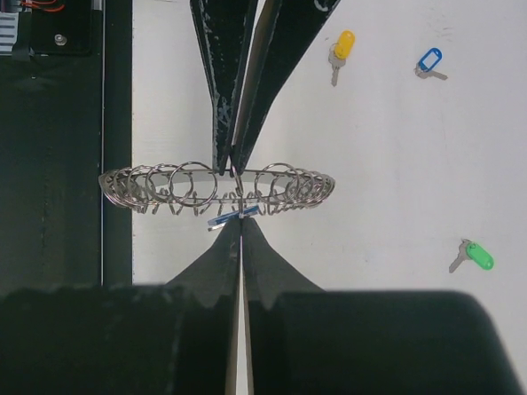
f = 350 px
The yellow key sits 43.6 cm from the gripper's fingertips.
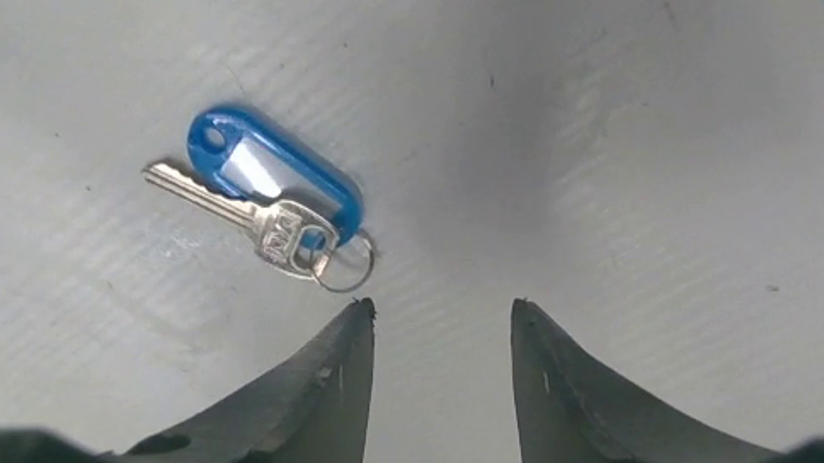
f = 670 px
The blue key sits 6.7 cm from the gripper's fingertips.
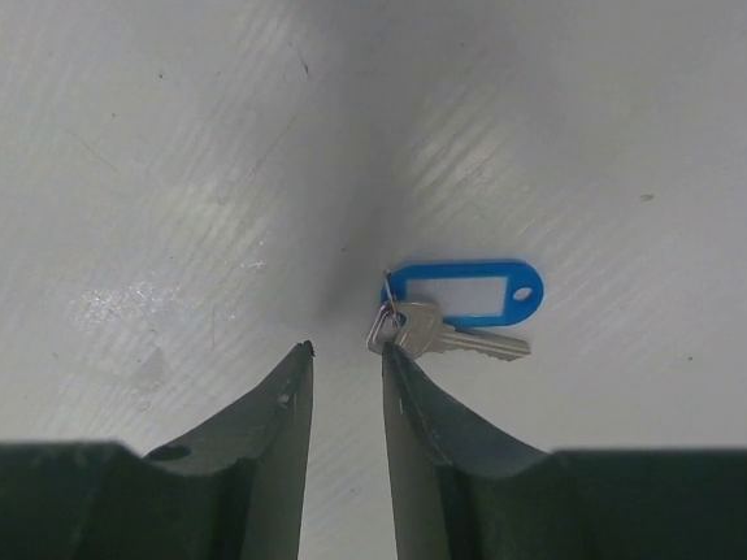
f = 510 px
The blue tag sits 5.8 cm from the gripper's fingertips.
